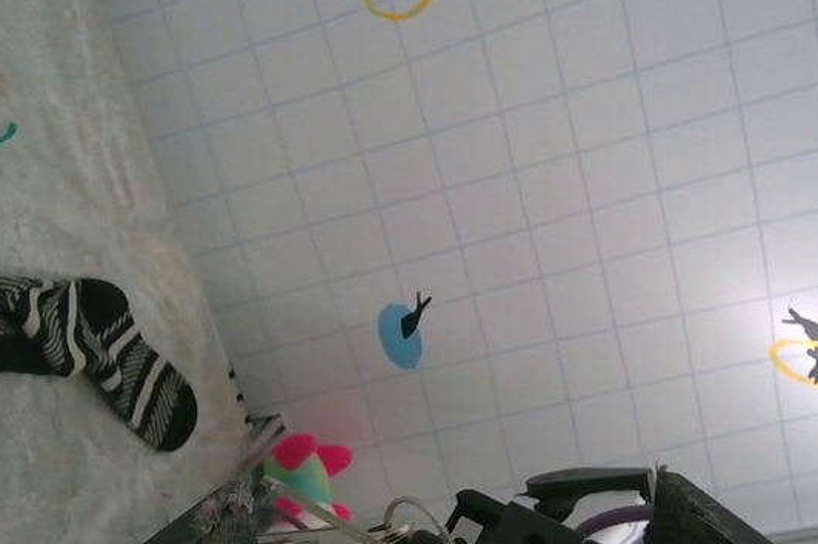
tool tip to the sock at (x=22, y=325) (centimeters) ... 42.5
